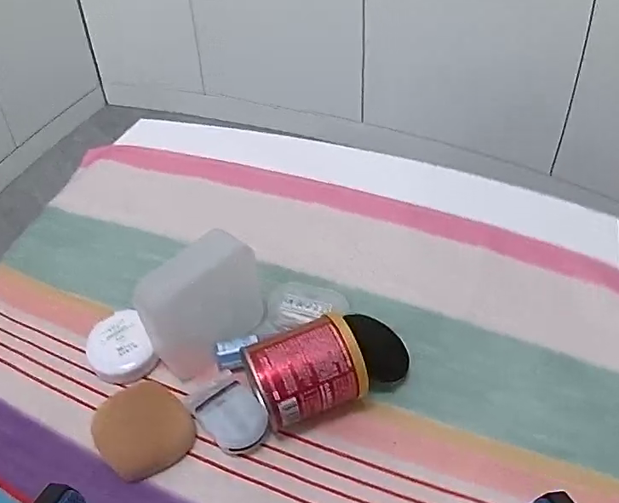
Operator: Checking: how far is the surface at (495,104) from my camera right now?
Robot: about 107.6 cm
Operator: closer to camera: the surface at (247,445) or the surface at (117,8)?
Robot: the surface at (247,445)
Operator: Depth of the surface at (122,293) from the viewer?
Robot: about 40.4 cm
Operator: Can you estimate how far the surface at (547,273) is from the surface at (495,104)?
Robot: about 78.5 cm
